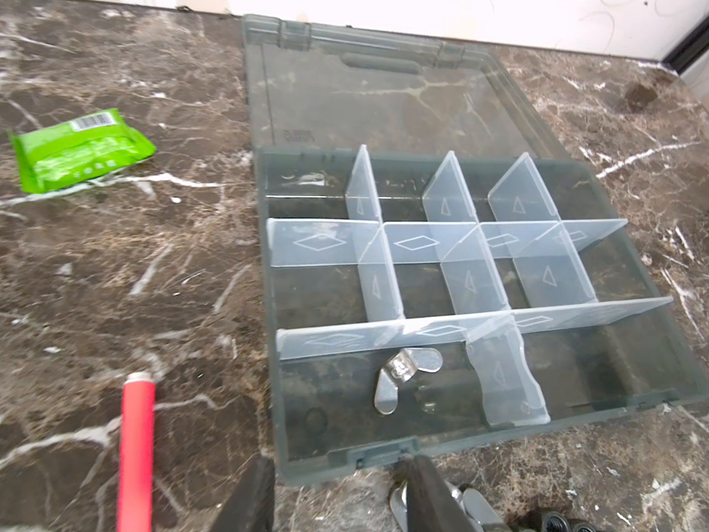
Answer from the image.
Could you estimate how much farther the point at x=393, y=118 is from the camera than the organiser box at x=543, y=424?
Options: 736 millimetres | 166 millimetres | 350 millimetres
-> 166 millimetres
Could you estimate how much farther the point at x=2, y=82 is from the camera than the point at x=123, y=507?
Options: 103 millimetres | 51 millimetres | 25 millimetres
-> 103 millimetres
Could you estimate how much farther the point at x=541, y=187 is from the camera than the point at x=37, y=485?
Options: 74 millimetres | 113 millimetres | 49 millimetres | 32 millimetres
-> 113 millimetres
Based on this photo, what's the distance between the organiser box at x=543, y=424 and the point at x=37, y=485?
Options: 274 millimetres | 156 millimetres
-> 274 millimetres
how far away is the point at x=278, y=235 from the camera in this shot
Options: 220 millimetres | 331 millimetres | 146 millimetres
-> 220 millimetres
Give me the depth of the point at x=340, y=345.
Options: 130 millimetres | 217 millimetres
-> 217 millimetres
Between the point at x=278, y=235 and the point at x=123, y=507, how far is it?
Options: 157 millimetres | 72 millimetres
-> 157 millimetres
